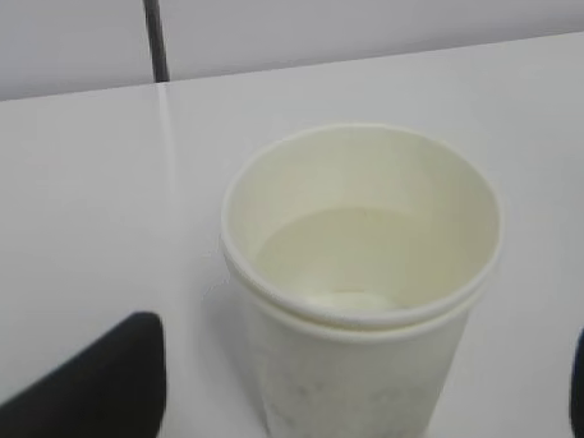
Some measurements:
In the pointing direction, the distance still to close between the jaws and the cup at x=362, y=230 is 78 mm.
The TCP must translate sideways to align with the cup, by 3 mm left.
